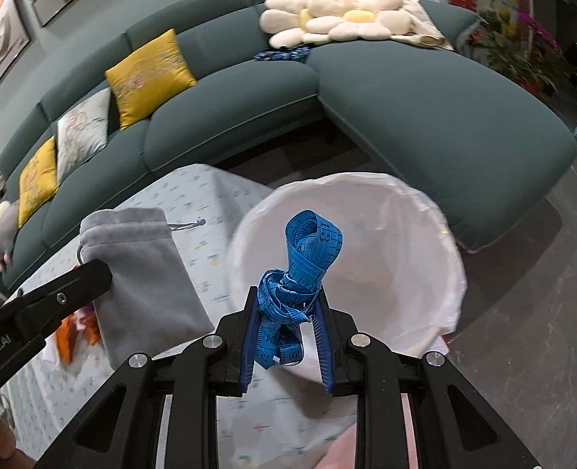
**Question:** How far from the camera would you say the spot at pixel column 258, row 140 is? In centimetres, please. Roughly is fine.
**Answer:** approx. 89 centimetres

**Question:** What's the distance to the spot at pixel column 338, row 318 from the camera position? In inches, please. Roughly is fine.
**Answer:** approx. 4 inches

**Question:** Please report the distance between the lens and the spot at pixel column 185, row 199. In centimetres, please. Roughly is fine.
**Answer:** approx. 41 centimetres

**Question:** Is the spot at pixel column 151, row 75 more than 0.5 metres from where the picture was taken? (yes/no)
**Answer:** yes

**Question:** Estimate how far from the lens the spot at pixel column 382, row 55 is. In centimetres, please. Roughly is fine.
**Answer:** approx. 68 centimetres

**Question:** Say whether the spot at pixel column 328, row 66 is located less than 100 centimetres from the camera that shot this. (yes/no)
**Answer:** yes

